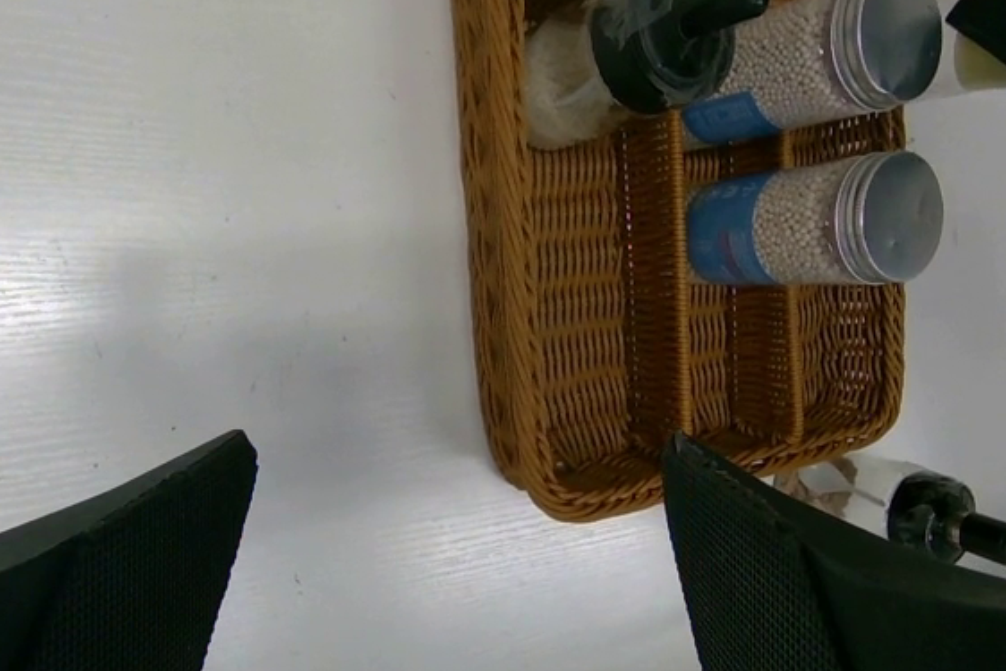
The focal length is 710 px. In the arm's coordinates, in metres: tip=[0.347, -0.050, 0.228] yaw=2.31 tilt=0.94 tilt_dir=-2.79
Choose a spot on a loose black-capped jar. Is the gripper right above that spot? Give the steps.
Loose black-capped jar: pixel (929, 514)
Going straight down, the gripper lands at: (269, 379)
Offset right in the picture ≈ 0.367 m
Offset up in the picture ≈ -0.083 m
Picture right, in the arm's axes = (cos(yaw), sin(yaw)) = (cos(2.31), sin(2.31)) = (-0.674, 0.739)
Picture up, in the arm's axes = (-sin(yaw), cos(yaw)) = (-0.739, -0.674)
Move = offset right * picture right + offset up * picture up = 0.367 * (-0.674, 0.739) + (-0.083) * (-0.739, -0.674) = (-0.186, 0.327) m
New position = tip + move = (0.347, -0.050) + (-0.186, 0.327) = (0.161, 0.277) m
Distance to move = sqrt((-0.186)^2 + 0.327^2) = 0.376 m
Lined up (within 0.02 m)? 0.376 >= 0.02, so no
